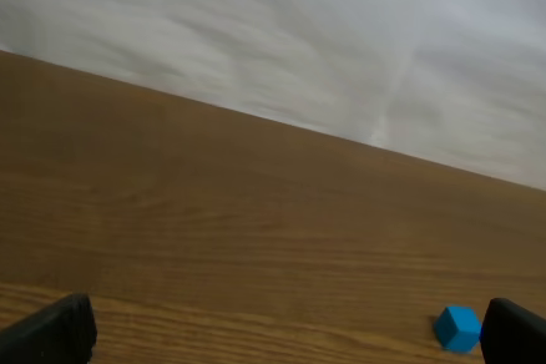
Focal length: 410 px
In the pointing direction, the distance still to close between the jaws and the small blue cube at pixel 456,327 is 18.0cm.
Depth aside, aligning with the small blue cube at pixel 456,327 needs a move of 13.3cm to the right and 19.0cm down.
